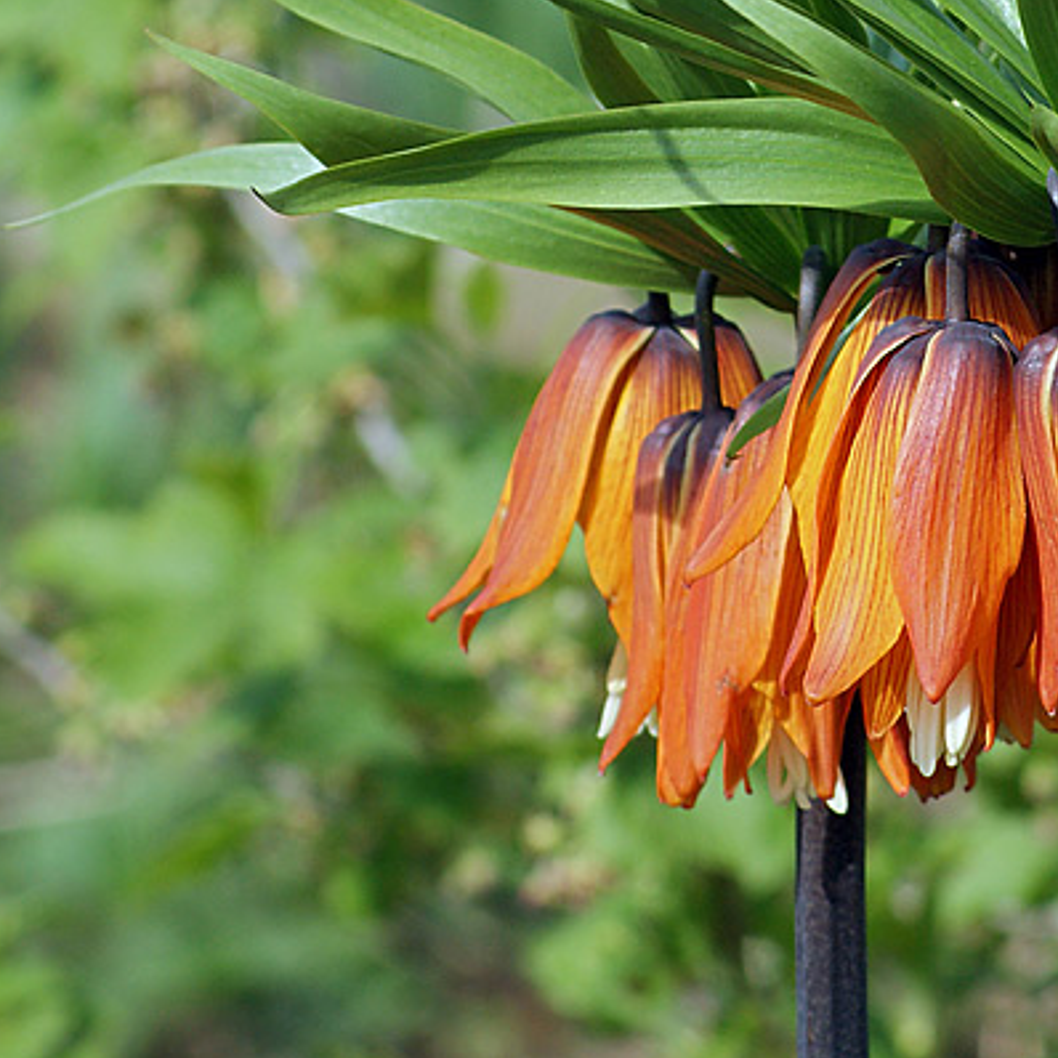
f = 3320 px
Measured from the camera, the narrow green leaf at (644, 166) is 45.0 cm away.
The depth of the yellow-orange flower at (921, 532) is 44.9 cm.
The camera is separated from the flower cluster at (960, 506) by 45.1 cm.
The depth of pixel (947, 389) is 45.2 cm.
